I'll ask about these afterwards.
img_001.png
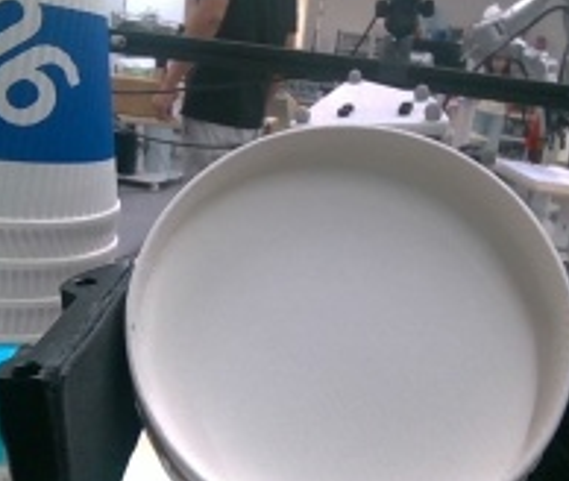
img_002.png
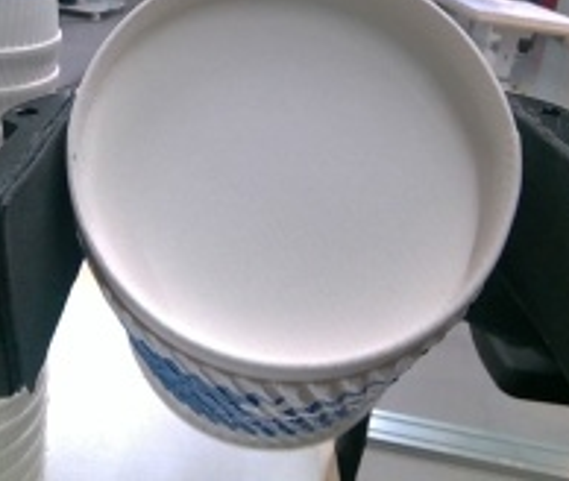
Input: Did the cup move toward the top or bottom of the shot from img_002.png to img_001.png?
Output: bottom
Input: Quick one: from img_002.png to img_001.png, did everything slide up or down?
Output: down
